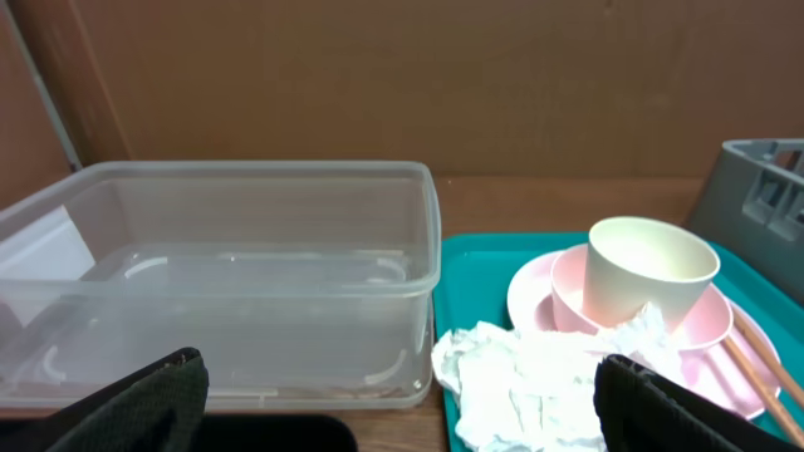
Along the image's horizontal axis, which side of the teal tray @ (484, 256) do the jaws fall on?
left
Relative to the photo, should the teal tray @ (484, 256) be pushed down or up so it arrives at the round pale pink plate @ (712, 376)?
down
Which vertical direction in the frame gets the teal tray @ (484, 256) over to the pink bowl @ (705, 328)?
down
